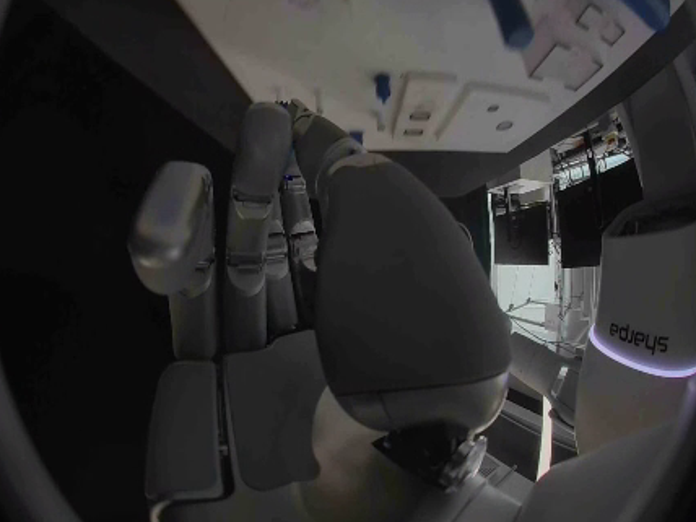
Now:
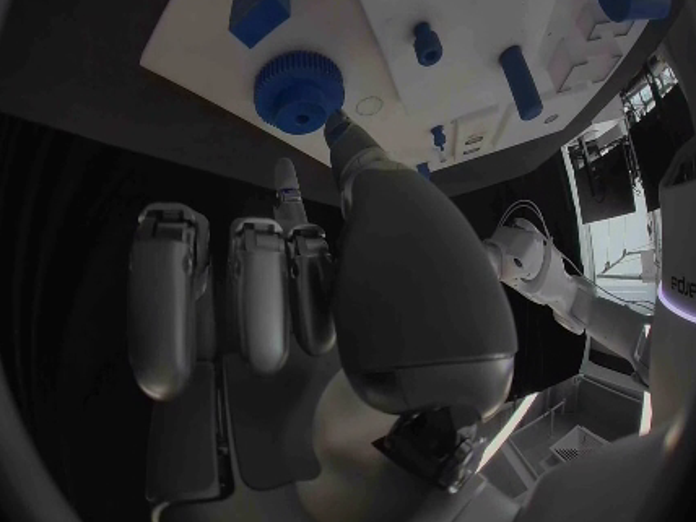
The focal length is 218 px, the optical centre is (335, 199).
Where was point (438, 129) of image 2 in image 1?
[384, 79]
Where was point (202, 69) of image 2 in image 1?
out of view
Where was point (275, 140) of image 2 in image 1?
[177, 14]
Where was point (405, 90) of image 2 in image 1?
out of view
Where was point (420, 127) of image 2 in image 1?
[364, 67]
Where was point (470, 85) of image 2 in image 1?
[440, 0]
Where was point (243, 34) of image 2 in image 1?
out of view
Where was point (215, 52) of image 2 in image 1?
out of view
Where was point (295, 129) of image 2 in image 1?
out of view
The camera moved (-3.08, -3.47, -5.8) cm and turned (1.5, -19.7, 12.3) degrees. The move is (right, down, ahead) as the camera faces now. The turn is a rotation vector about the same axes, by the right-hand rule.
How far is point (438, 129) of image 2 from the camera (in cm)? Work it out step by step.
Match in image 1: (384, 79)
Lens distortion: too large to triangulate
Depth ≈ 21.9 cm
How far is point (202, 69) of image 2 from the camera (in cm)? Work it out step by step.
Match in image 1: out of view, so can't triangulate
Depth ≈ 10.7 cm
